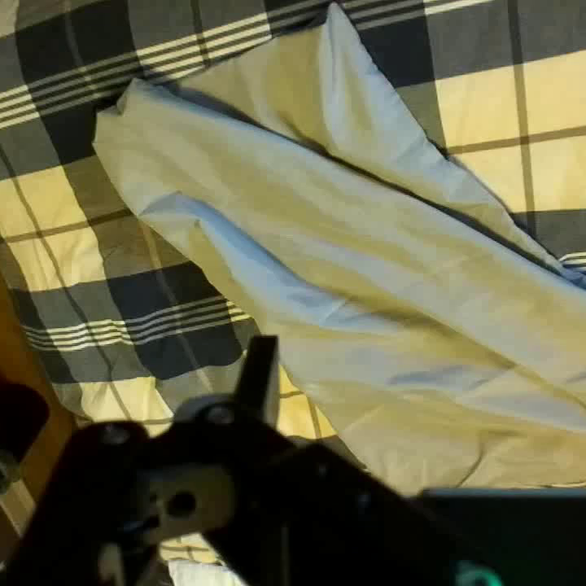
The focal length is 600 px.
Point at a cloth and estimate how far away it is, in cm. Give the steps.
Location: (429, 316)
Edges: (288, 372), (481, 185)
Apparent size = √((481 − 288)² + (372 − 185)²) = 269 px
Real size ≈ 32.3 cm
Depth = focal length × real size ÷ apparent size = 600 × 32.3 ÷ 269 = 72.0 cm
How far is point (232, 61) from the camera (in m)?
0.628
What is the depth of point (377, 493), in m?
0.087
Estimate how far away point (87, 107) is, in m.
0.700
